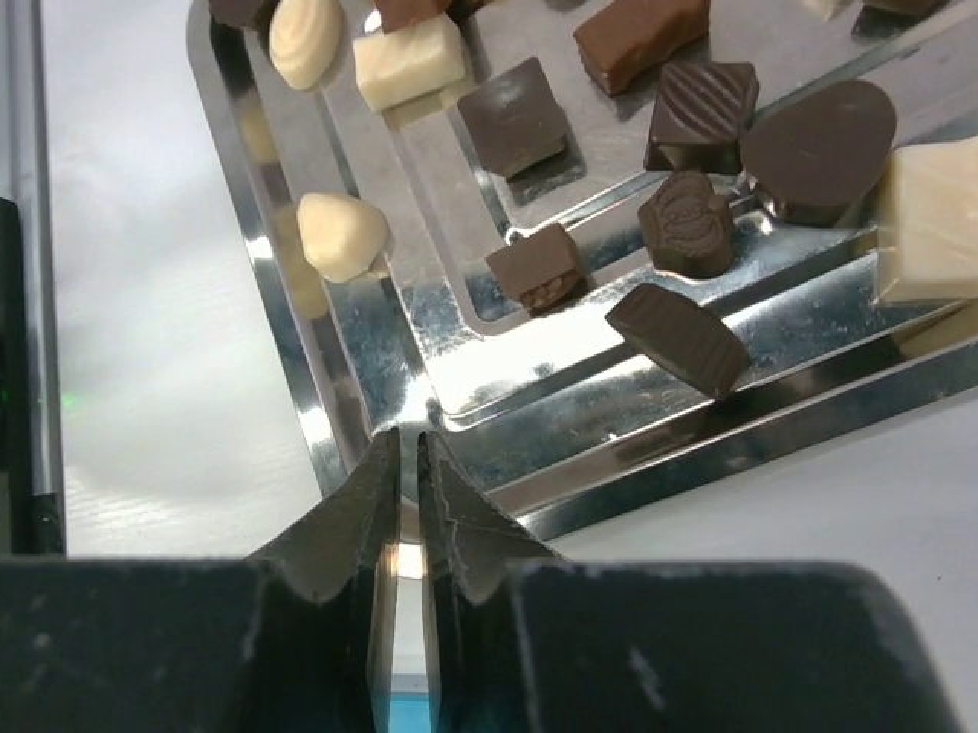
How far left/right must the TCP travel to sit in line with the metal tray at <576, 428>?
4.9 cm to the right

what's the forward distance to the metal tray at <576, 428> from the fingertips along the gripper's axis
2.8 cm

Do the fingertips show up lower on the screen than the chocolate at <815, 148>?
yes

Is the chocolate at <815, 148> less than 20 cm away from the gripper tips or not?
yes

